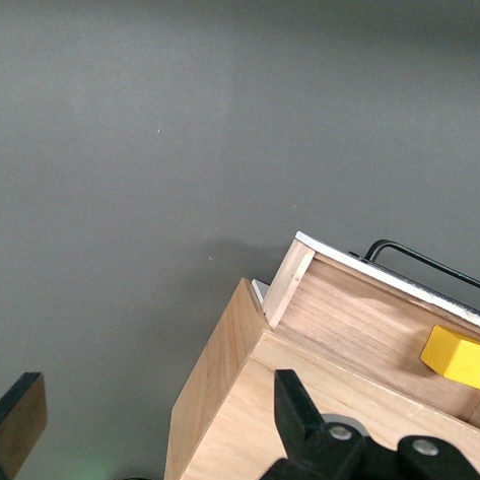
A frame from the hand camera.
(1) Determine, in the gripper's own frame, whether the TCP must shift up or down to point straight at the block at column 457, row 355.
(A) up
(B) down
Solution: B
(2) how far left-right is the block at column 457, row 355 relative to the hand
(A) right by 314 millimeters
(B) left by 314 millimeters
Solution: A
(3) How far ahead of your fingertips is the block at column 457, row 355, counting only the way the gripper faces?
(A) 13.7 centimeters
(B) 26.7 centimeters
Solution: B
